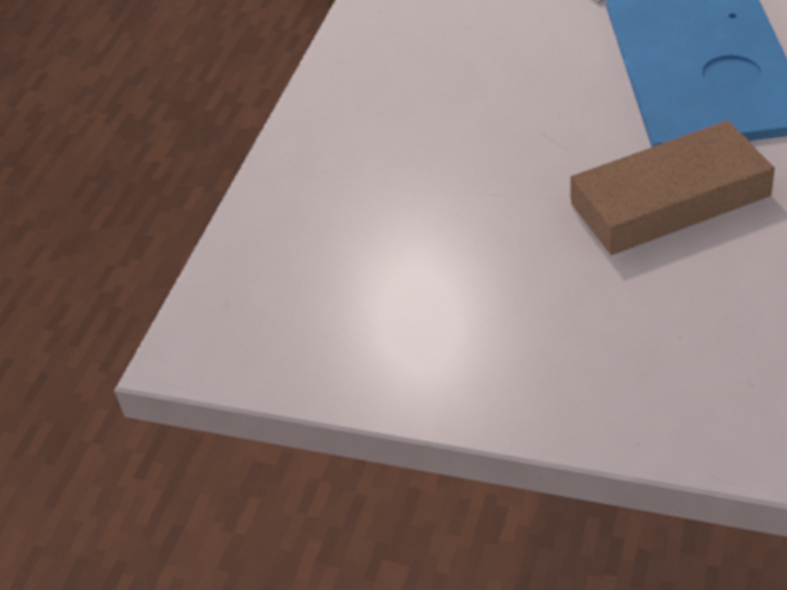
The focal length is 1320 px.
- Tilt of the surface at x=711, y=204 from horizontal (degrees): 90
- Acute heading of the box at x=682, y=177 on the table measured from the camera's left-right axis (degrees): 22
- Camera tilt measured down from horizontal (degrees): 46
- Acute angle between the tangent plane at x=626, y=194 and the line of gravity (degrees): 90
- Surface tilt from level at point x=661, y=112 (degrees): 0
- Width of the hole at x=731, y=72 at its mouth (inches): 1.7
